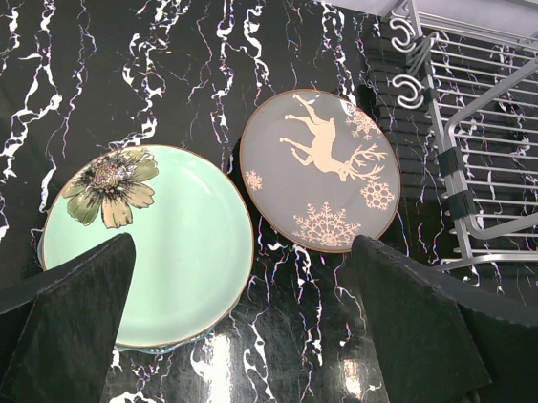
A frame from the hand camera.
### Would the gripper, opening to 2 inches, be too small for the flower near (110, 183)?
yes

### Move the yellow-green dotted plate near (161, 194), not the camera: which way, horizontally, gets it centred in the image?
right

### Does the flower near (110, 183) need to be pushed right or left to be horizontally centred in the photo?
right

